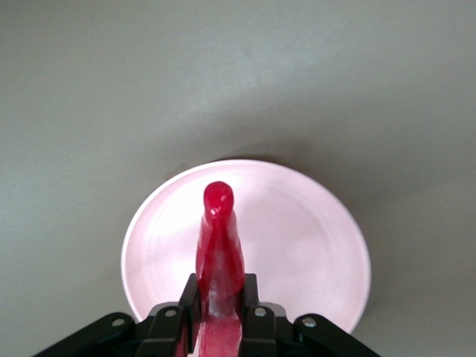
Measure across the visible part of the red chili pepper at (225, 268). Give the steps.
Actual size ≈ 2.2 cm
Edge pixels: (196, 270), (243, 268)
Size in the image = √((243 − 196)² + (270 − 268)²) = 47 px
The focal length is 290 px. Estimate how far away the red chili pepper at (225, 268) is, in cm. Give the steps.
Depth = focal length × actual size / size in the image = 290 × 2.2 / 47 = 13.6 cm
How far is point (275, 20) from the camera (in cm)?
20.4
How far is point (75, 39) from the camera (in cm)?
21.8
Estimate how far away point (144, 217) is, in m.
0.224
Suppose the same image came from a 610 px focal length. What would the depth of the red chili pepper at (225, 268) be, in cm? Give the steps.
Depth = focal length × actual size / size in the image = 610 × 2.2 / 47 = 28.6 cm
